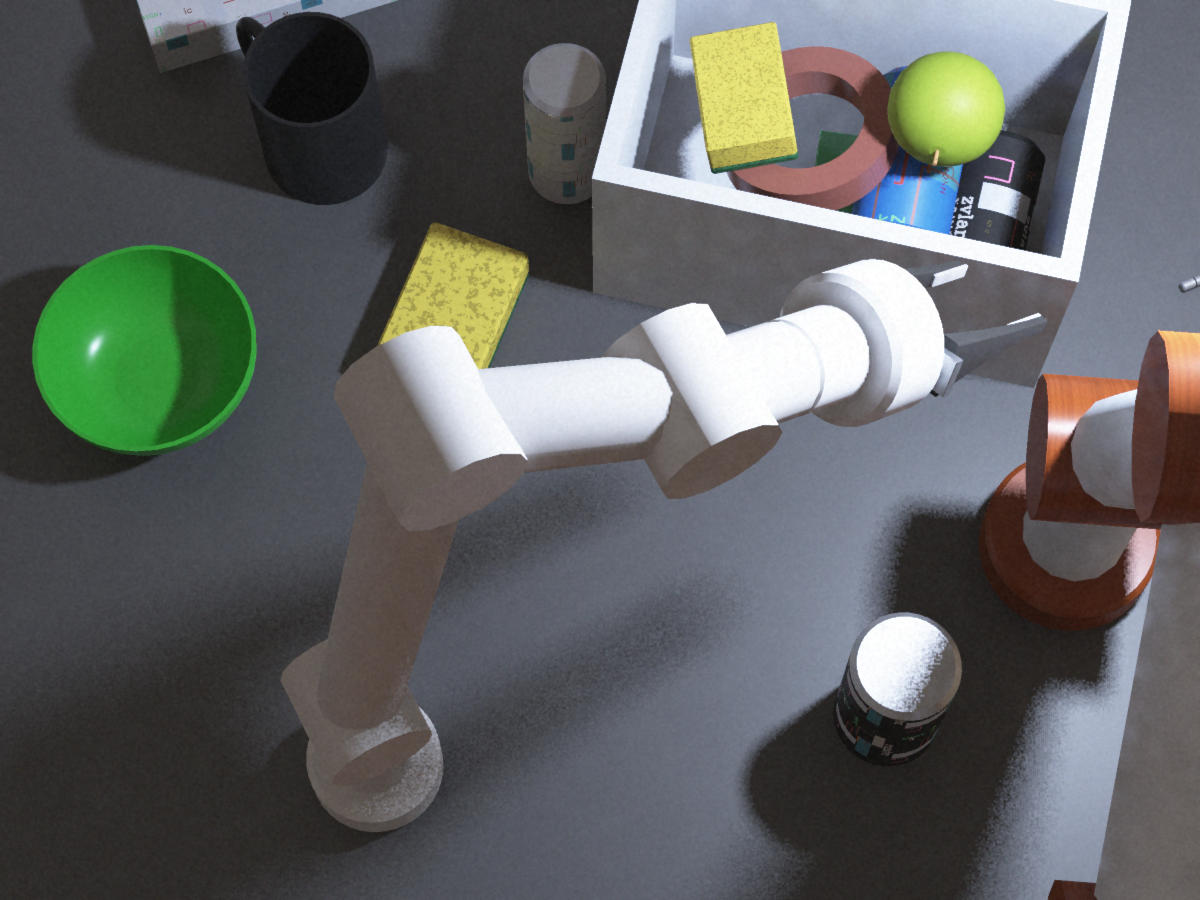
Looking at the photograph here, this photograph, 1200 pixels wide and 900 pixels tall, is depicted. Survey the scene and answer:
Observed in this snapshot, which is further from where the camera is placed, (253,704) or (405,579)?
(253,704)

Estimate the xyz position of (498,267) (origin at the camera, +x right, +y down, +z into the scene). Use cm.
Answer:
(-6.7, -12.1, 169.5)

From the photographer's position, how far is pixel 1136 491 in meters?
1.159

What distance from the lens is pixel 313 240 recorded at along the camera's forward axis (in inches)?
68.28

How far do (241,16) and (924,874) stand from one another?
2.410ft

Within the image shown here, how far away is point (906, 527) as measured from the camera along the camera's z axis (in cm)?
166.1

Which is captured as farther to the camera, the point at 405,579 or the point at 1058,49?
the point at 1058,49

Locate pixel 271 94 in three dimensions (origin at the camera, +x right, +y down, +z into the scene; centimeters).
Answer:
(-22.2, -24.0, 172.7)

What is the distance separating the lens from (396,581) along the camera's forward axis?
4.070ft

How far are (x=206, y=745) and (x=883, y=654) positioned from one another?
433 millimetres

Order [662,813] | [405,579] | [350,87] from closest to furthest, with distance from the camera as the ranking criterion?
[405,579], [662,813], [350,87]

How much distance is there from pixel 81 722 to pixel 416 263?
36.9 centimetres

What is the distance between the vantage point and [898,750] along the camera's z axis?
5.122 feet

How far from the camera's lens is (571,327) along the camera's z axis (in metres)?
1.711

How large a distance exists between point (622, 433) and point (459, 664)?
19.59 inches

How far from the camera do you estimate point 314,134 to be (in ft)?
5.406

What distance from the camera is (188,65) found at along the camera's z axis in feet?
5.846
